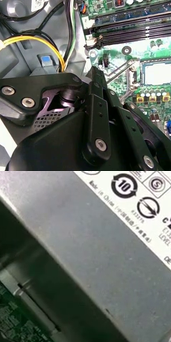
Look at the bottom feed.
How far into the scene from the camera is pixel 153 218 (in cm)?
8.1

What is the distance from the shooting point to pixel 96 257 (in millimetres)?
76

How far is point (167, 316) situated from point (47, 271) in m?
0.037

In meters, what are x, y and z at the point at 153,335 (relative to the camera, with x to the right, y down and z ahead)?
(0.016, 0.018, 0.074)

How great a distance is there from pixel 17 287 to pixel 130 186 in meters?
0.151

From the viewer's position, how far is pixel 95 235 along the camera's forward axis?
0.255 feet

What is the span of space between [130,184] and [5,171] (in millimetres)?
32

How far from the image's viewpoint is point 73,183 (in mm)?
80

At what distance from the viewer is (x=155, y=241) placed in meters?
0.080

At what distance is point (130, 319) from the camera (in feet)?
0.243

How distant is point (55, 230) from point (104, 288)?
1.8 centimetres

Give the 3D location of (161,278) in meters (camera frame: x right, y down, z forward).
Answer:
(0.018, 0.005, 0.078)

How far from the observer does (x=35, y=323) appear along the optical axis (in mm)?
209

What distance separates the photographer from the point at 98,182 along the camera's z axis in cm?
8.1

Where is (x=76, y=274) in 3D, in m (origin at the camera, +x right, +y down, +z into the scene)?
(-0.002, 0.004, 0.075)

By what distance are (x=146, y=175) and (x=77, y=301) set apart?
0.039 m

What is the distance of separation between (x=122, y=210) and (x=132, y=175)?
0.010m

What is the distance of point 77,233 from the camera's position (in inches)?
3.04
